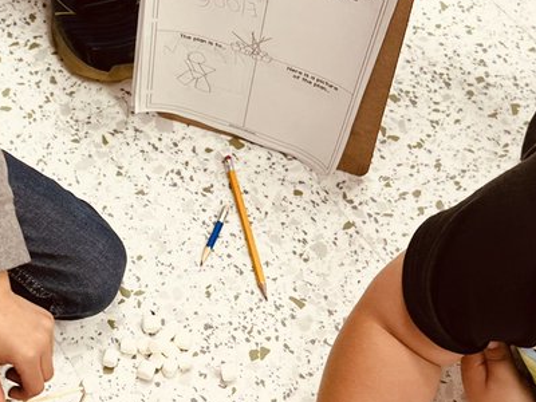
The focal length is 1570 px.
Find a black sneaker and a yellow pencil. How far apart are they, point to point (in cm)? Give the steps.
Black sneaker: at (90, 8), depth ≈ 164.1 cm
Yellow pencil: at (245, 224), depth ≈ 158.2 cm
Gap in the image plane ≈ 27.5 cm
Depth gap = 164.1 - 158.2 = 5.9 cm
Distance = √(gap in the image plane² + depth gap²) = √(27.5² + 5.9²) = 28.1 cm
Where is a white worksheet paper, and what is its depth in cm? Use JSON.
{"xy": [260, 34], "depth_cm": 150.0}
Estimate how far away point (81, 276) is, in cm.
148.5
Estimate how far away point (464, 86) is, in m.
1.716
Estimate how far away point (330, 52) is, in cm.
148.4
